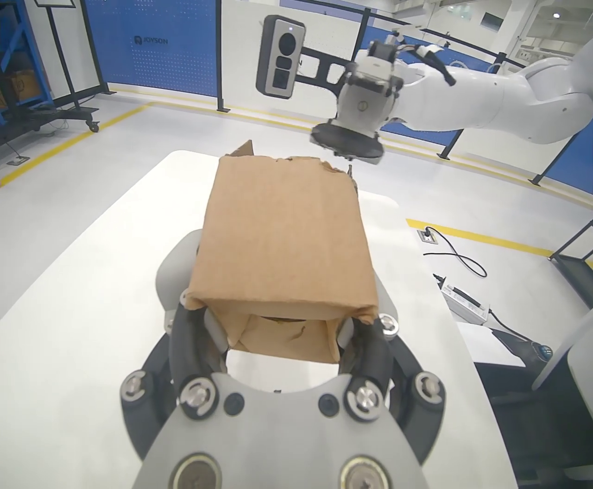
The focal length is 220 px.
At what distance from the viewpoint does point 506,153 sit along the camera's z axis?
2.86 meters

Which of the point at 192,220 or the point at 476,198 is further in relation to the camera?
the point at 476,198

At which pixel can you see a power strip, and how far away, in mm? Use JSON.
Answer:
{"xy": [464, 302], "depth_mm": 1086}

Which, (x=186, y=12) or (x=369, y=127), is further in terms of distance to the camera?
(x=186, y=12)

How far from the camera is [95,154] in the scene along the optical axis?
161.1 centimetres

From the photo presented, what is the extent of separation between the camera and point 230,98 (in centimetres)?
266.2

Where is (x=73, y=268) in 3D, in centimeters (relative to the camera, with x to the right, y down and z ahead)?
(-28.0, 2.6, 28.2)

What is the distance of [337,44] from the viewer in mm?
2174

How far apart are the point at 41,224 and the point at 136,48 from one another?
99.32 inches

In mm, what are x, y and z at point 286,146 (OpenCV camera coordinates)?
(27, -1043, 2250)

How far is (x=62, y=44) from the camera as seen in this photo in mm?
1925

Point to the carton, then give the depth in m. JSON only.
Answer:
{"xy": [282, 230], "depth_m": 0.092}

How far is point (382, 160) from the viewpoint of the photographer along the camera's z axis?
96.39 inches

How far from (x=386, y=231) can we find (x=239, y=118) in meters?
2.73

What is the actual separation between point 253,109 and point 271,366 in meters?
3.13

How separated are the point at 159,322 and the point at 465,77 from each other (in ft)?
1.56

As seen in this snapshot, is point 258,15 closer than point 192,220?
No

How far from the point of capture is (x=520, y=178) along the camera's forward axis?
2.76 meters

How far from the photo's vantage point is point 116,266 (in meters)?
0.30
